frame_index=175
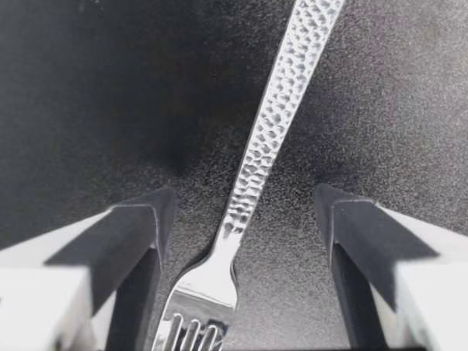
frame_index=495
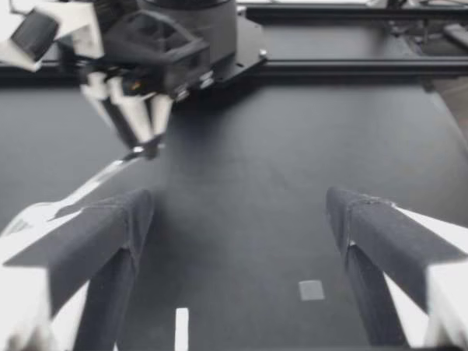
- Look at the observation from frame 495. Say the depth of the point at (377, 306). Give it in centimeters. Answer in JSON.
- {"result_cm": 10}
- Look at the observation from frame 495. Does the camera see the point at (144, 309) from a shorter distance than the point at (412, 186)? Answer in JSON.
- {"result": true}
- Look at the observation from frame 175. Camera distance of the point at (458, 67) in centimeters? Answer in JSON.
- {"result_cm": 16}
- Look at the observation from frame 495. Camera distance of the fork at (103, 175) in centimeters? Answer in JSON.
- {"result_cm": 48}
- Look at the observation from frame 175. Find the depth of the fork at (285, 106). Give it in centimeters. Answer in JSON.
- {"result_cm": 17}
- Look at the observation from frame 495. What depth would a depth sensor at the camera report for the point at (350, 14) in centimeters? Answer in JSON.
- {"result_cm": 76}
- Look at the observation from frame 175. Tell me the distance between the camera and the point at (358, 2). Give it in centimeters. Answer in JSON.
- {"result_cm": 16}
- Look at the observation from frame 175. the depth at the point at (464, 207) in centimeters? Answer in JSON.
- {"result_cm": 17}
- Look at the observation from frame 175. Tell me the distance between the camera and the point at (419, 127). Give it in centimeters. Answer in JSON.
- {"result_cm": 16}
